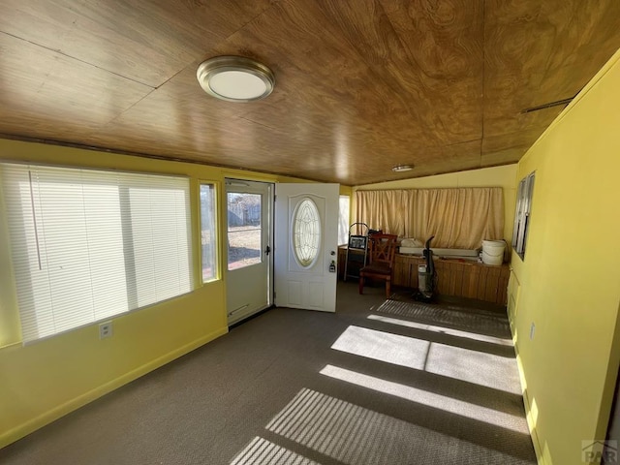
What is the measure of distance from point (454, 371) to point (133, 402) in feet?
9.30

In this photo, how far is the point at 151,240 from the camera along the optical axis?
2428 millimetres

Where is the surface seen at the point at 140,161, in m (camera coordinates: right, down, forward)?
(-1.45, -0.61, 2.30)

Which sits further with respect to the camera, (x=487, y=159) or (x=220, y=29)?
(x=487, y=159)

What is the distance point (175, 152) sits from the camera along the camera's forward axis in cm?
230

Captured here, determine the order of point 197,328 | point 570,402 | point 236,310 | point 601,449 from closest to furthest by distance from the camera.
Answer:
point 601,449, point 570,402, point 197,328, point 236,310

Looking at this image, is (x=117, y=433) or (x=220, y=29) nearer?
(x=220, y=29)

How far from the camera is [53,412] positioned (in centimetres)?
193

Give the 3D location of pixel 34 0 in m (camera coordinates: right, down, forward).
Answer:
(-0.59, -0.49, 0.57)

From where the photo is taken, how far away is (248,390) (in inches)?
89.7

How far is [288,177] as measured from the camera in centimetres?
409

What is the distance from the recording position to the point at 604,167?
118 cm

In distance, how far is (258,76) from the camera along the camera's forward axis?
948 millimetres

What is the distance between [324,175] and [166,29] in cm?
369

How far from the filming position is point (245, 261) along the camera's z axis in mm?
3625

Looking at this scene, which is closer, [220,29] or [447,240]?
[220,29]

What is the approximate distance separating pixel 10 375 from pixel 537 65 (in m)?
3.33

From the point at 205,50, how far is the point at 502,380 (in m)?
3.26

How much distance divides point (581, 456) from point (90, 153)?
10.8ft

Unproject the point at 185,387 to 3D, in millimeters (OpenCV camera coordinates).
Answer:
(-1075, 1334, 2311)

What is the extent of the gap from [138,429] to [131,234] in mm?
1454

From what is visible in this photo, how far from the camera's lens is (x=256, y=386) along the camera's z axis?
234cm

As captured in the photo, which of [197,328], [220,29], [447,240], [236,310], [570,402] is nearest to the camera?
[220,29]
